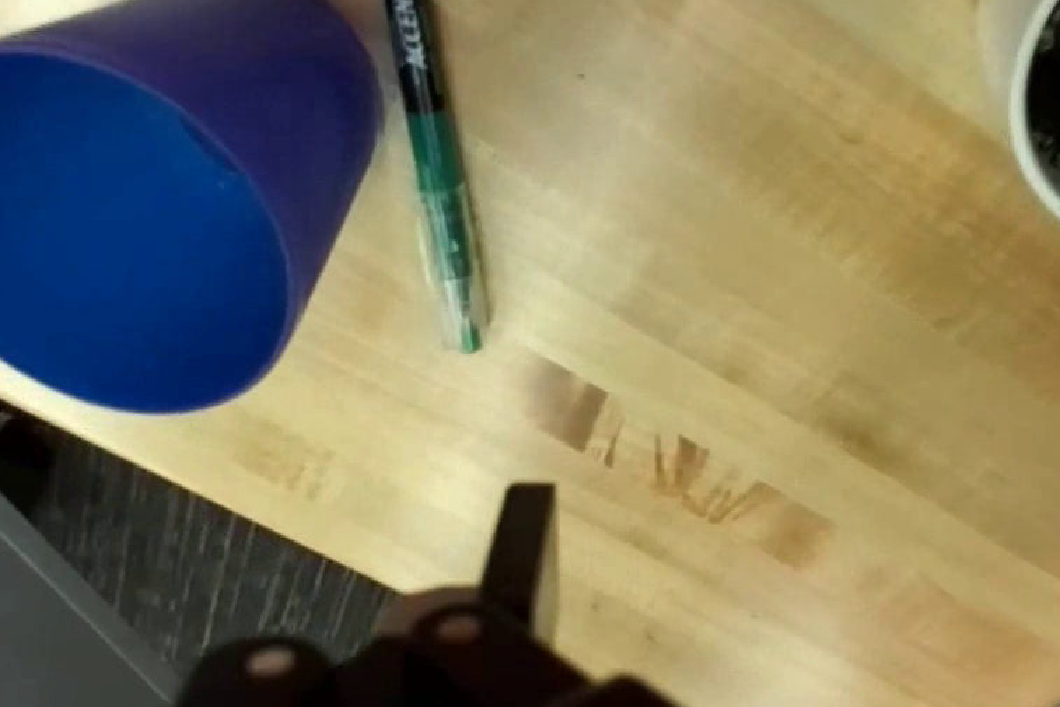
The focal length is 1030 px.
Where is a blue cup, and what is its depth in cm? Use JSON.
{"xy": [123, 153], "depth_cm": 26.4}
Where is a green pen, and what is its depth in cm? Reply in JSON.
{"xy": [447, 233], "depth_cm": 28.6}
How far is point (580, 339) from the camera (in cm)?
31.6
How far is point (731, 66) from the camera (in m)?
0.263
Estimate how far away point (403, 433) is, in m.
0.345
